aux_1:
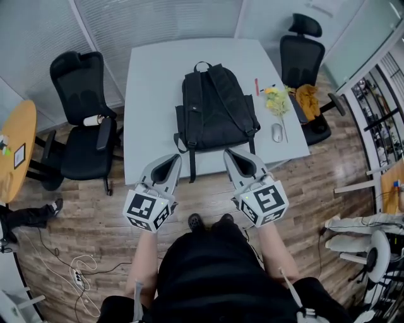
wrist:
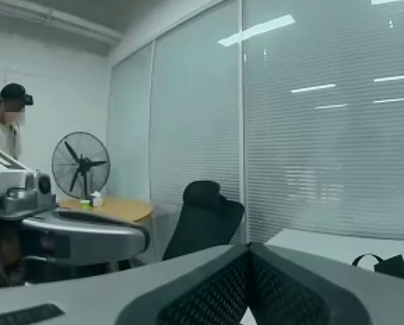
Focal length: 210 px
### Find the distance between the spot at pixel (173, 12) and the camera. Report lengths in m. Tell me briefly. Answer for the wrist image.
1.77 meters from the camera.

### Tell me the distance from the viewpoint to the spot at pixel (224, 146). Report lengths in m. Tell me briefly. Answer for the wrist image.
Roughly 1.39 meters.

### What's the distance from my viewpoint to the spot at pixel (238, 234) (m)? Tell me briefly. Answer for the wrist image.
Estimated at 1.35 meters.

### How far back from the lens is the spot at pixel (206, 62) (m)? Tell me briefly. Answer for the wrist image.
The camera is 1.48 meters from the spot at pixel (206, 62).

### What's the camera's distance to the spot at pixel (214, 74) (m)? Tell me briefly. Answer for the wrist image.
I'd say 1.43 meters.

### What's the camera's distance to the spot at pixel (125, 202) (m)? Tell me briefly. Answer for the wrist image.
About 1.89 meters.

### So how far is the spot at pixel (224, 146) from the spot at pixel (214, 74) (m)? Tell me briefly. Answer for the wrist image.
It comes to 0.52 meters.

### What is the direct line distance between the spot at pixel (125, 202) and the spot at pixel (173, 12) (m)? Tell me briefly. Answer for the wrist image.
Roughly 1.80 meters in a straight line.

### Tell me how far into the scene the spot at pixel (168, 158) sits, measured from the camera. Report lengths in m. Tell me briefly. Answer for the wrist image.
Roughly 1.81 meters from the viewpoint.

